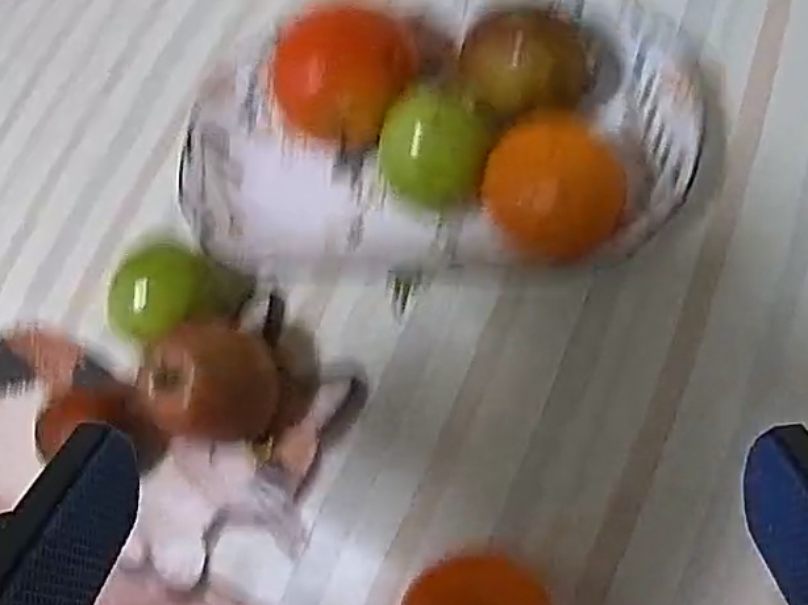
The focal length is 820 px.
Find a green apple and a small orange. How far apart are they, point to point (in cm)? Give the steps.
Green apple: pixel (432, 149), depth ~ 36.5 cm
Small orange: pixel (557, 178), depth ~ 33.9 cm
Offset across the image ~ 5.4 cm
Depth offset = 36.5 - 33.9 = 2.6 cm
Straight-line distance = sqrt(offset across the image**2 + depth offset**2) = sqrt(5.4**2 + 2.6**2) = 6.0 cm
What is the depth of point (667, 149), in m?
0.375
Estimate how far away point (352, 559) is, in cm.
34.5
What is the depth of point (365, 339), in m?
0.392
